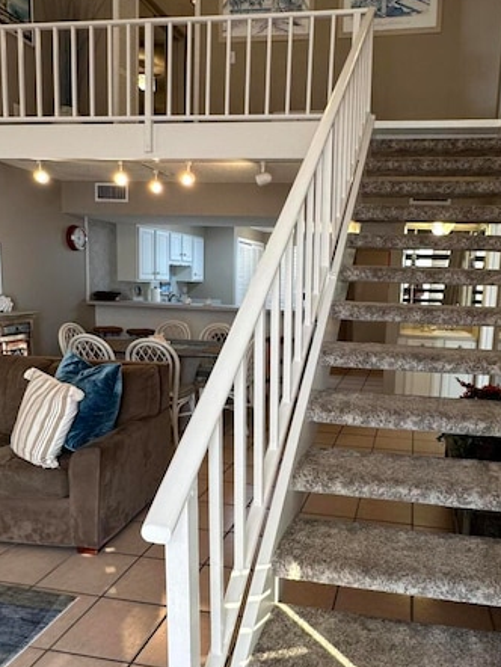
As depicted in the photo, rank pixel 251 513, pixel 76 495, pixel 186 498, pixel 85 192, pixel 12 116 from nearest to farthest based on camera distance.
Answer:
1. pixel 186 498
2. pixel 251 513
3. pixel 76 495
4. pixel 12 116
5. pixel 85 192

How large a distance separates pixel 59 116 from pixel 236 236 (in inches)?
172

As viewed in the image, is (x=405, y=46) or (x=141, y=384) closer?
(x=141, y=384)

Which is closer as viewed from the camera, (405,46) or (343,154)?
(343,154)

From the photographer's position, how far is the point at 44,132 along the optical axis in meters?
5.05

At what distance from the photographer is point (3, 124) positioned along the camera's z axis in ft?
17.2

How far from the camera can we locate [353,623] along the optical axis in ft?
4.98

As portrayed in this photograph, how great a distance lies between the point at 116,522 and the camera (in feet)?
9.50

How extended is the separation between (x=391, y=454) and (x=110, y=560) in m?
1.49

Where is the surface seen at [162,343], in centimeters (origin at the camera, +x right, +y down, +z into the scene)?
(-63, 8, 428)

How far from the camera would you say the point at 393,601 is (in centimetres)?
223

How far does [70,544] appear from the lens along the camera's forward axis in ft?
9.06

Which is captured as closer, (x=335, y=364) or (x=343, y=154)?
(x=335, y=364)

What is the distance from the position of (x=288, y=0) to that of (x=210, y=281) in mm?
4567

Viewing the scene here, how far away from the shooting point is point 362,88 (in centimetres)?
346

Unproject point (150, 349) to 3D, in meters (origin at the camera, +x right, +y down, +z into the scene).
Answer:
(-0.76, 0.14, 4.55)

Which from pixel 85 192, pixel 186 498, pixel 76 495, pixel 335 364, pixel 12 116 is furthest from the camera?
pixel 85 192

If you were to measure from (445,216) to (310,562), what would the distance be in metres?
2.07

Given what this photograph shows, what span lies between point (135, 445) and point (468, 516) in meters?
1.71

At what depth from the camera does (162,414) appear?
3.38 metres

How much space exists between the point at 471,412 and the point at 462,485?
32 centimetres

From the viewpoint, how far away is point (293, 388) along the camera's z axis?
1887 mm

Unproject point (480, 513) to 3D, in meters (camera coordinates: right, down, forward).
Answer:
(1.01, 0.79, 2.32)
